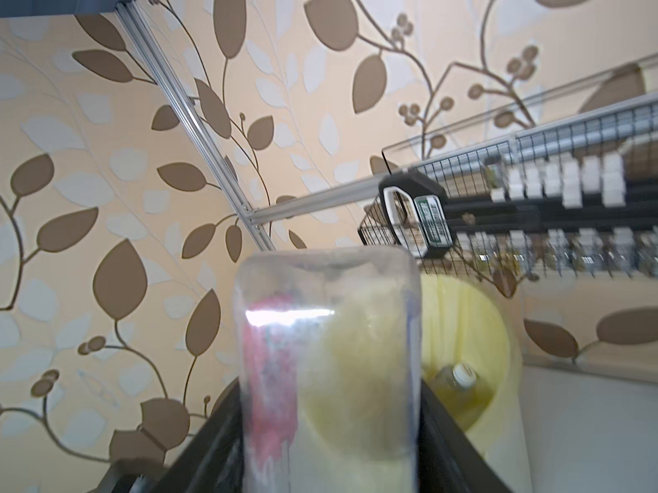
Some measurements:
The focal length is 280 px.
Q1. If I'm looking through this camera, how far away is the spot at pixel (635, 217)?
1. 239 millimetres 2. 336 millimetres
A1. 1. 239 millimetres

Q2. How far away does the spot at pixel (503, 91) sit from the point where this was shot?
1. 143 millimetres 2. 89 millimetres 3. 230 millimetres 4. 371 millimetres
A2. 4. 371 millimetres

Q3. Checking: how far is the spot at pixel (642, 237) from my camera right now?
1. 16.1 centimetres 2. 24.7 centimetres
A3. 2. 24.7 centimetres

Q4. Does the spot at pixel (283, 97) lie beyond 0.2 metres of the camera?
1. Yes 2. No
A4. 1. Yes

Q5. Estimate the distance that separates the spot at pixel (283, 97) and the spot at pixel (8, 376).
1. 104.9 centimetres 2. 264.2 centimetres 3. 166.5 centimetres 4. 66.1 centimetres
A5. 4. 66.1 centimetres

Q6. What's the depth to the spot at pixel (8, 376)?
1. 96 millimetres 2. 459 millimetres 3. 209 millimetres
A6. 2. 459 millimetres

